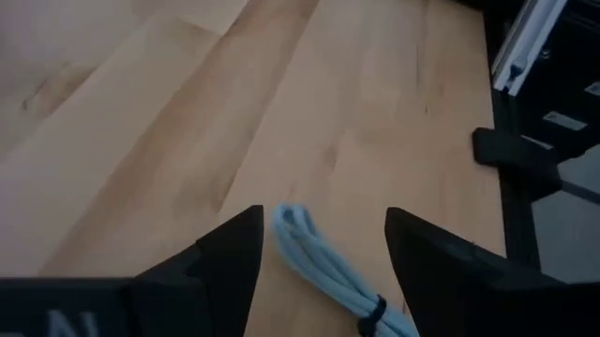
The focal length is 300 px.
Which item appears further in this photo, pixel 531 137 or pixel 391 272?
pixel 531 137

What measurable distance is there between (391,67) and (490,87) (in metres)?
0.085

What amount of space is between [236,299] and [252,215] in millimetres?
27

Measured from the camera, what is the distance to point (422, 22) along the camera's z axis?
10.20 inches

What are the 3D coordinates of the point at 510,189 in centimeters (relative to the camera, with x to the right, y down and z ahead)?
(12.9, 1.1, 18.6)

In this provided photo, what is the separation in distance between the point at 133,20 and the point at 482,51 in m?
0.269

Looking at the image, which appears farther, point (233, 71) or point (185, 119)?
point (233, 71)

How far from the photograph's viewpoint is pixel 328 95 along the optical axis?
0.191 meters

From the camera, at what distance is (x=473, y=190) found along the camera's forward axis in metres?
0.180

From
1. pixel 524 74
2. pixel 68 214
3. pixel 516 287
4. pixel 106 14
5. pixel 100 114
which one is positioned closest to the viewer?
pixel 516 287

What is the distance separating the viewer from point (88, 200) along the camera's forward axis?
0.423 ft

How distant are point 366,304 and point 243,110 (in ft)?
0.382

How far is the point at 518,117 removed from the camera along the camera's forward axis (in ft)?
0.723

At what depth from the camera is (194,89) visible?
6.71 inches

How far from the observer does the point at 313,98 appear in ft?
0.614

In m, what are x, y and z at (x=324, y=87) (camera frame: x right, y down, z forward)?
(0.014, -0.054, 0.194)

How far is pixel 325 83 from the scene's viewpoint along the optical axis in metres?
0.196

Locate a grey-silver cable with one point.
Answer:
[330,275]
